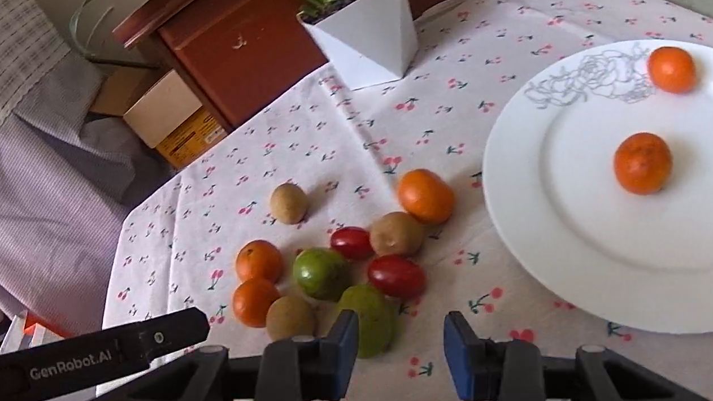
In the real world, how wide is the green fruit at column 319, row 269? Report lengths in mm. Maybe 32 mm.
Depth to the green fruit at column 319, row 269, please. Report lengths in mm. Its depth is about 221 mm.
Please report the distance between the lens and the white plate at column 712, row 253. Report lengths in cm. Its depth is about 15.1 cm.
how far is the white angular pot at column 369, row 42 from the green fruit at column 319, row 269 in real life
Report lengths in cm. The distance is about 20.8 cm.
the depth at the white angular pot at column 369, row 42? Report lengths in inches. The white angular pot at column 369, row 42 sits about 13.0 in away.
